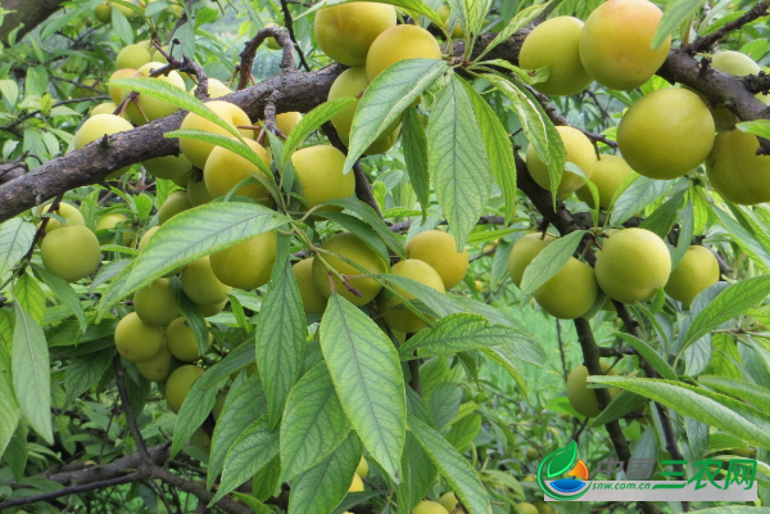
Tell me how wide the yellow-green plum at (666, 134) is. Use centimetres. Roughly is fine. Number only.
Answer:
4
Actual length of the green leaf at (281, 333), please. Use centimetres. Roughly is fine. Number only.
Answer:
8
